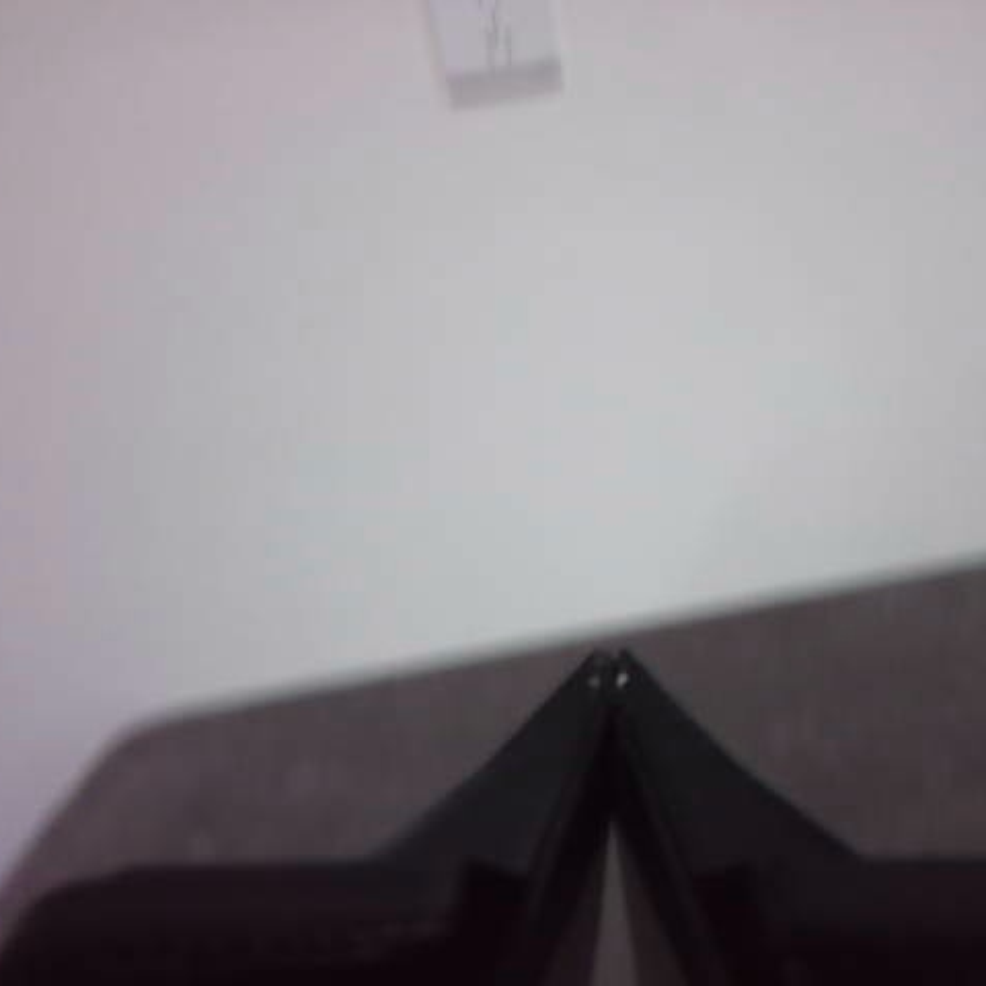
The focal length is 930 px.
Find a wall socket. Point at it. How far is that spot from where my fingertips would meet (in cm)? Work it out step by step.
Where the fingertips would meet: pixel (608, 682), depth ~ 13.3 cm
Wall socket: pixel (494, 44), depth ~ 67.5 cm
Ahead = object depth - fingertip depth = 67.5 - 13.3 = 54.2 cm
Right of the fingertips ~ -8.3 cm
Down from the fingertips ~ -35.1 cm
Straight-line distance = sqrt(ahead**2 + right**2 + down**2) = sqrt(54.2**2 + (-8.3)**2 + (-35.1)**2) = 65.1 cm
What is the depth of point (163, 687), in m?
0.80
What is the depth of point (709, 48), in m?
0.68
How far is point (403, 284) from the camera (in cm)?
71.8
